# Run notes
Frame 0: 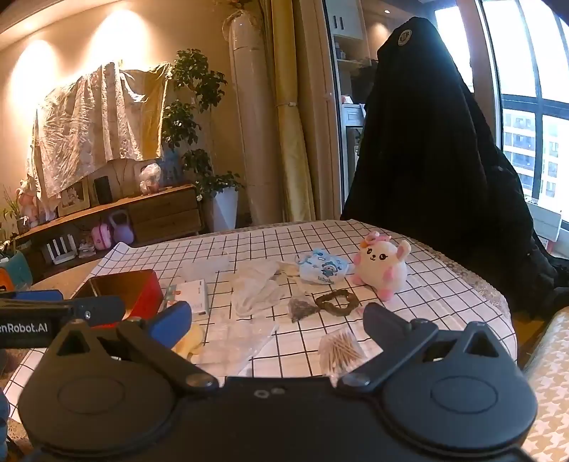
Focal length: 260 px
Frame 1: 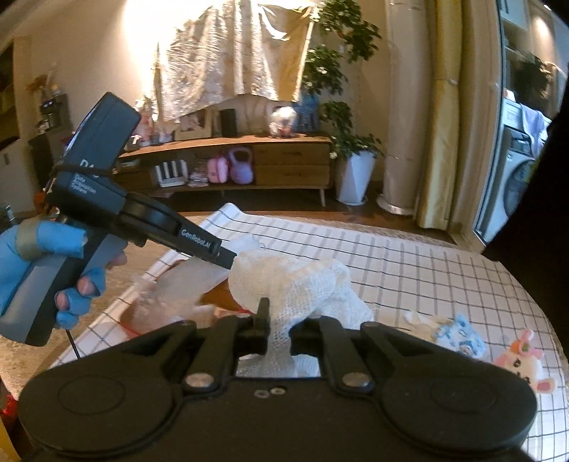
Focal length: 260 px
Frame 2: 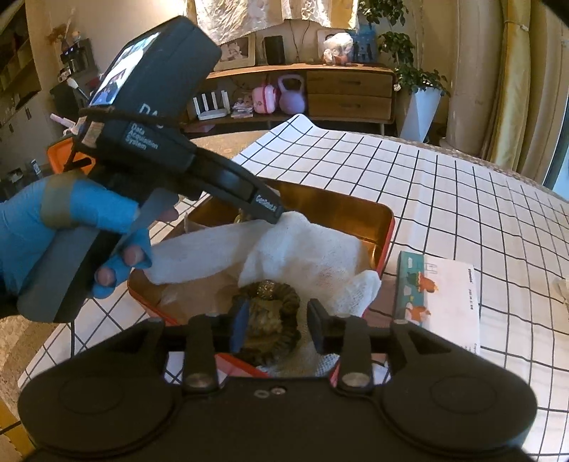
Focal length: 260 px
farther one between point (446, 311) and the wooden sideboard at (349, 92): wooden sideboard at (349, 92)
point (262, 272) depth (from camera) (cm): 18.5
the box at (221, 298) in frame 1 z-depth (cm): 47.4
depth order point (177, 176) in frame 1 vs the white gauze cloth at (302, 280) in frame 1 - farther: point (177, 176) in frame 1
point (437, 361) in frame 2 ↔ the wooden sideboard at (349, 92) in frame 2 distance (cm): 158.6
